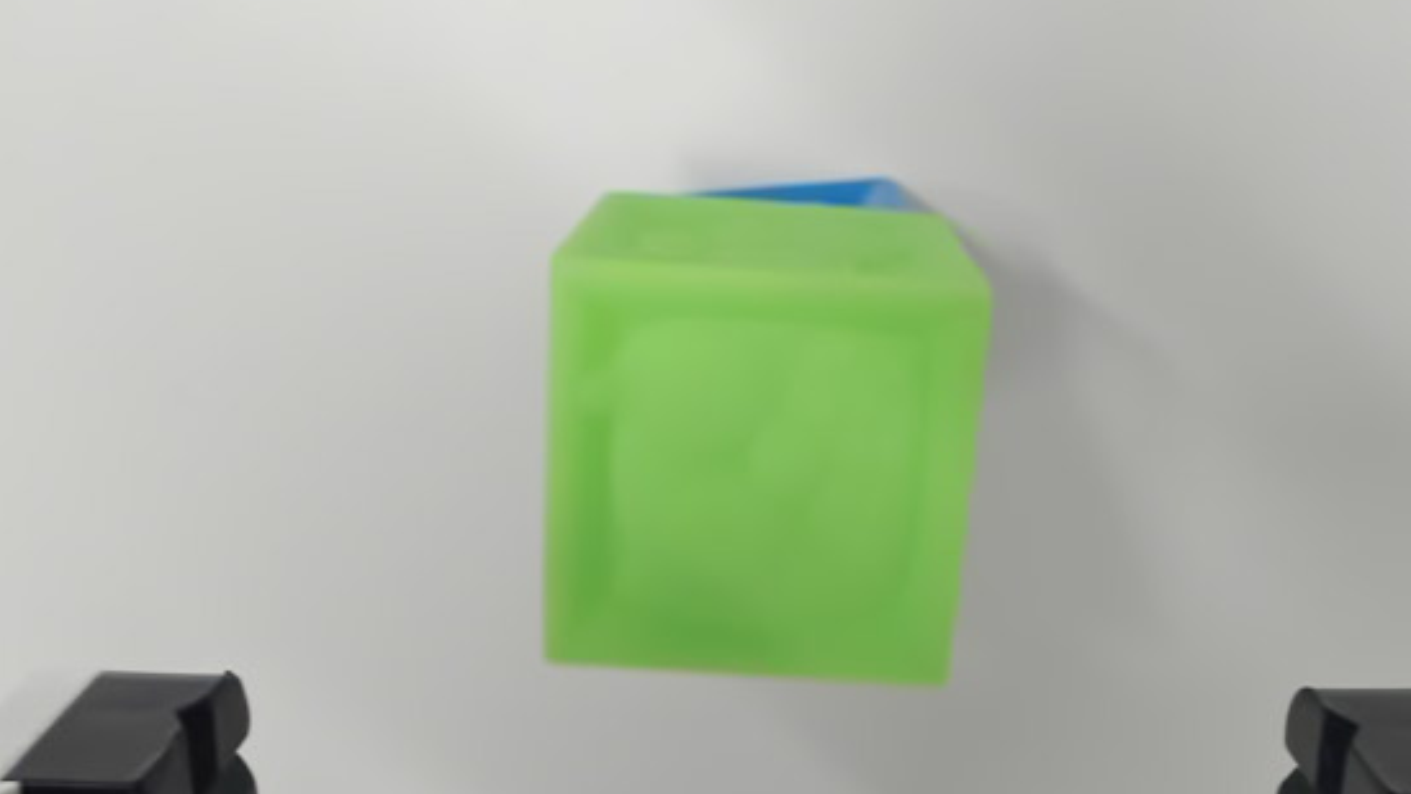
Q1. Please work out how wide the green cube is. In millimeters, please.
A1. Approx. 53 millimeters.

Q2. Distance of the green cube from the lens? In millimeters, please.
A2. Approx. 161 millimeters.

